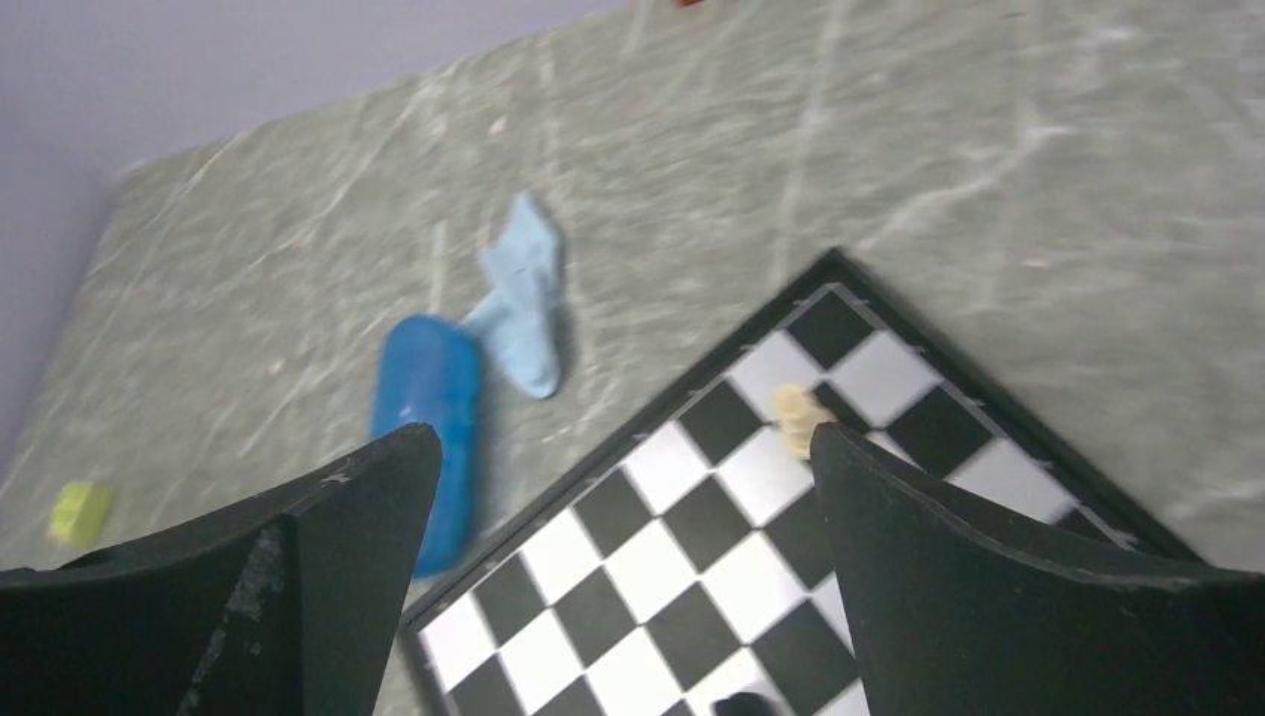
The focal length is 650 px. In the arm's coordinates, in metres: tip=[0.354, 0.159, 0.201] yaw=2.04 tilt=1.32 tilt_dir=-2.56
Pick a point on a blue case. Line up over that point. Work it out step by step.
Blue case: pixel (433, 361)
Spot straight below the gripper: (781, 541)
Gap right in the image: about -0.196 m
Gap up in the image: about 0.113 m
Image right, in the arm's axes = (cos(yaw), sin(yaw)) = (cos(2.04), sin(2.04)) = (-0.452, 0.892)
Image up, in the arm's axes = (-sin(yaw), cos(yaw)) = (-0.892, -0.452)
Move = gap right * image right + gap up * image up = -0.196 * (-0.452, 0.892) + 0.113 * (-0.892, -0.452) = (-0.012, -0.226) m
New position = tip + move = (0.354, 0.159) + (-0.012, -0.226) = (0.342, -0.067) m
Length of the move = sqrt((-0.012)^2 + (-0.226)^2) = 0.226 m
Lined up before moving (within 0.02 m)? 0.226 >= 0.02, so no
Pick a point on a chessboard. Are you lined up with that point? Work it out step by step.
Chessboard: pixel (643, 604)
Spot straight below the gripper: (781, 541)
Gap right in the image: about -0.067 m
Gap up in the image: about -0.026 m
Image right, in the arm's axes = (cos(yaw), sin(yaw)) = (cos(2.04), sin(2.04)) = (-0.452, 0.892)
Image up, in the arm's axes = (-sin(yaw), cos(yaw)) = (-0.892, -0.452)
Move = gap right * image right + gap up * image up = -0.067 * (-0.452, 0.892) + (-0.026) * (-0.892, -0.452) = (0.053, -0.048) m
New position = tip + move = (0.354, 0.159) + (0.053, -0.048) = (0.407, 0.111) m
Length of the move = sqrt(0.053^2 + (-0.048)^2) = 0.072 m
Lined up (within 0.02 m)? 0.072 >= 0.02, so no
